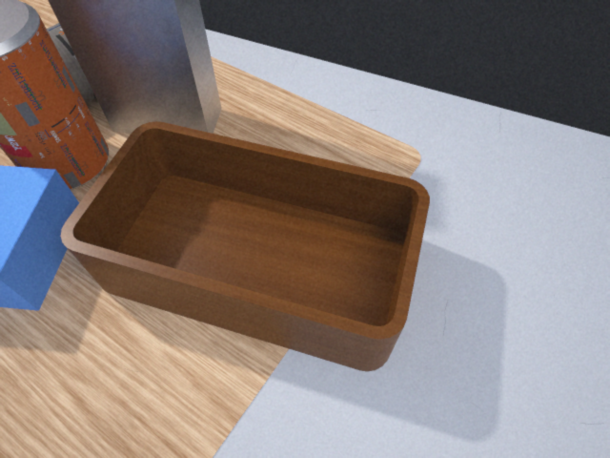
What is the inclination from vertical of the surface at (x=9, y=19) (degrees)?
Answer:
90
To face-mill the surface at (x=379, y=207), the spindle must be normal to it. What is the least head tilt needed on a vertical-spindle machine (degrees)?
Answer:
90
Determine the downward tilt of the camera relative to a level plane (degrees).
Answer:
56
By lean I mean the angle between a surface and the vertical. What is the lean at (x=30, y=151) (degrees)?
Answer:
0
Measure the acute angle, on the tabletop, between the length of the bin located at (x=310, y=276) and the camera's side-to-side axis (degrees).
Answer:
17
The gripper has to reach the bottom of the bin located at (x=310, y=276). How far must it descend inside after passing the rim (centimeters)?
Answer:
5.0
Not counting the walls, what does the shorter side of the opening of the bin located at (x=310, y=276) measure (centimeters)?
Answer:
9.6
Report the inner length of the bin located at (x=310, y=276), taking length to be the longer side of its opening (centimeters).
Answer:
19.0
